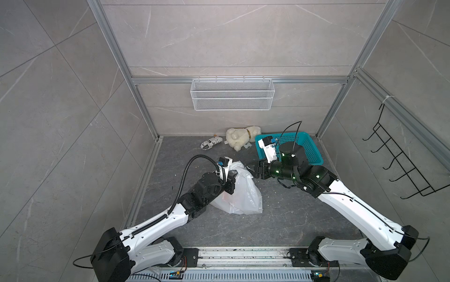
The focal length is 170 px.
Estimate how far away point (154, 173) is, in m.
1.039
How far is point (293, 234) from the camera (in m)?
0.819
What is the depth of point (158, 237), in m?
0.491
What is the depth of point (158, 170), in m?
1.059
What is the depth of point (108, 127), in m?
0.792
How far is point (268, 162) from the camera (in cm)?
59.7
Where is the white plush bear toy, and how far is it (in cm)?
(236, 138), 106.5 cm
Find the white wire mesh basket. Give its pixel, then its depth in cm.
(239, 97), 95.7 cm
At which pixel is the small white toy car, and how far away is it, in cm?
(207, 144), 113.0 cm
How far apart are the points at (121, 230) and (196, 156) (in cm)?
27.9
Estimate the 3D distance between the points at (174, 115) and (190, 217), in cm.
78.1
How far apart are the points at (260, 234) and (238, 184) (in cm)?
27.5
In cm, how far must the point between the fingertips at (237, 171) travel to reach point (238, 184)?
6.5
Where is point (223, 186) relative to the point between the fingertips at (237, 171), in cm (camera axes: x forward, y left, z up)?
-9.7, 6.0, -4.6
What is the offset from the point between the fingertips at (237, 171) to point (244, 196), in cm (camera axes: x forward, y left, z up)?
4.9, -3.5, -12.3
